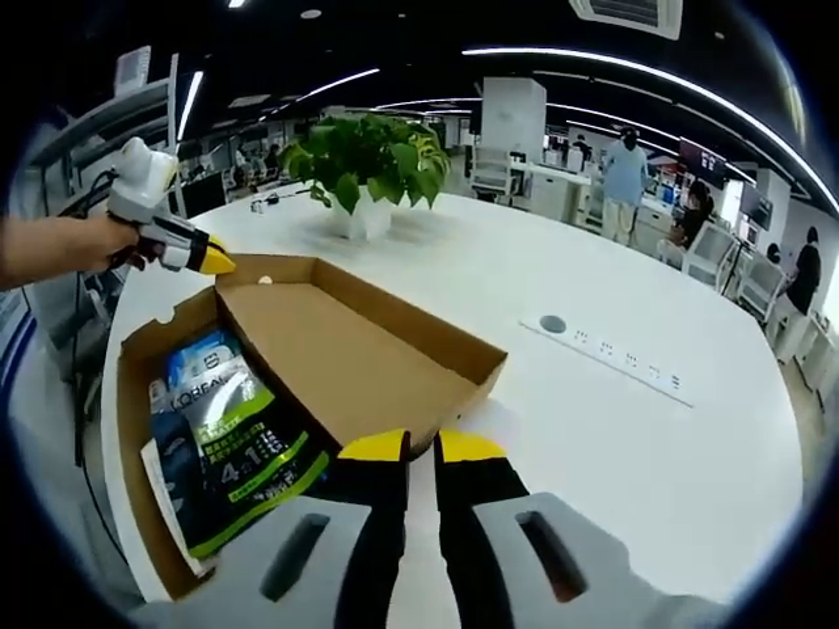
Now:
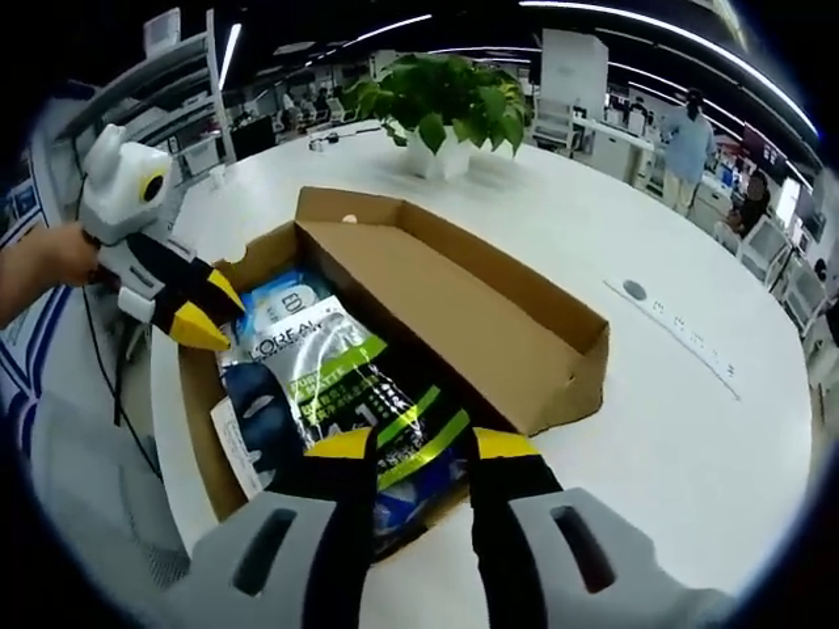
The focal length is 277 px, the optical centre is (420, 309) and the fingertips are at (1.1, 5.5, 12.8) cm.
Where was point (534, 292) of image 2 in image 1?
[433, 335]
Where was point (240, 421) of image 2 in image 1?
[161, 458]
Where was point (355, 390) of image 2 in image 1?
[246, 435]
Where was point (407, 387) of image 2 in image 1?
[283, 433]
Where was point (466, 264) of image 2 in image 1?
[370, 315]
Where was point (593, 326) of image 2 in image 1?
[491, 359]
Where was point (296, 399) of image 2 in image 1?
[202, 441]
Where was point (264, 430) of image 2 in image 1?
[177, 466]
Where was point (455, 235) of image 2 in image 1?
[361, 288]
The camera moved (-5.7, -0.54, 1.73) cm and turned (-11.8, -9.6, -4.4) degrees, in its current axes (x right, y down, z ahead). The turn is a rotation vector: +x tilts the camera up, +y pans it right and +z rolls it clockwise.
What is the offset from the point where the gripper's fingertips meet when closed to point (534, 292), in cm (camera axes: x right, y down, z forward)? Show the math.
Same point in image 1: (433, 335)
Lens distortion: too large to triangulate
Estimated depth ≈ 25.5 cm
Right of the camera ≈ 11.1 cm
Down from the camera ≈ -1.6 cm
Offset = (right, down, depth) - fingertips = (11.1, -1.6, 25.5) - (1.1, 5.5, 12.8) = (10.0, -7.1, 12.7) cm
Would closing now pinch that exact spot? no
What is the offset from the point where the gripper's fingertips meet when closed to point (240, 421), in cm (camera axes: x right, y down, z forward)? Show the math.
Same point in image 1: (161, 458)
Lens distortion: too large to triangulate
Estimated depth ≈ 14.2 cm
Right of the camera ≈ -11.8 cm
Down from the camera ≈ 7.3 cm
Offset = (right, down, depth) - fingertips = (-11.8, 7.3, 14.2) - (1.1, 5.5, 12.8) = (-12.9, 1.8, 1.4) cm
Would closing now pinch that exact spot? no
